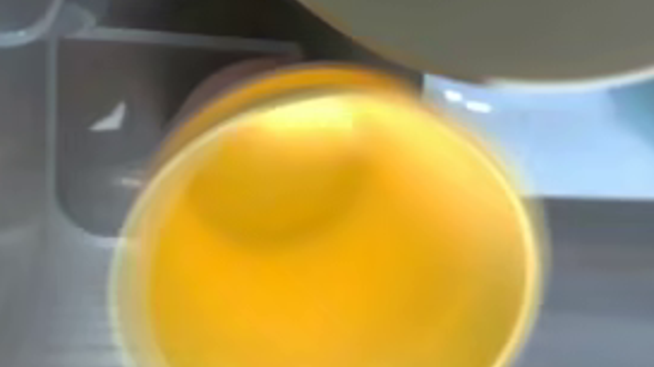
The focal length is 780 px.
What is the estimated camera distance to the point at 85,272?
9.94 inches

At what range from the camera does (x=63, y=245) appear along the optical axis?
0.25 metres

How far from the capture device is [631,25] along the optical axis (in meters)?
0.18

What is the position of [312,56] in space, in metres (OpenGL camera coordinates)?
(-0.005, 0.039, -0.249)

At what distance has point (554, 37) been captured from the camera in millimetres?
179

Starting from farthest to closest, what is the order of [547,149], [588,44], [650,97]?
[547,149] → [650,97] → [588,44]

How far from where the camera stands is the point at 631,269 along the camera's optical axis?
11.86 inches

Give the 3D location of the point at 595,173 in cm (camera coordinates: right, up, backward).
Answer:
(9.0, 0.3, -28.3)

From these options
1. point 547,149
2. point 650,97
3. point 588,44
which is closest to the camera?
point 588,44

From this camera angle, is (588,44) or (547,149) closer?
(588,44)

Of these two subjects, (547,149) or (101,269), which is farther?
(547,149)

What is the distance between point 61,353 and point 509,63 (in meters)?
0.18

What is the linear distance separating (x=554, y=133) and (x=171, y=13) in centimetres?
13.3

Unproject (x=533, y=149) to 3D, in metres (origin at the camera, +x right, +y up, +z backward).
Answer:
(0.067, 0.011, -0.275)

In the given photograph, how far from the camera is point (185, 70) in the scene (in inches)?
9.51

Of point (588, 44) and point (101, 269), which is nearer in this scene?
point (588, 44)

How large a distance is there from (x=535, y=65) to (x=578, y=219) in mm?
136

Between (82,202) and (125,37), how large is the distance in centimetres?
5.5

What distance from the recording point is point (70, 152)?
0.787 ft

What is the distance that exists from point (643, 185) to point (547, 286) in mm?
47

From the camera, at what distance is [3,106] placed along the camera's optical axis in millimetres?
232

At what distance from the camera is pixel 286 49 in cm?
24.7

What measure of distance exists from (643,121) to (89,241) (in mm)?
176
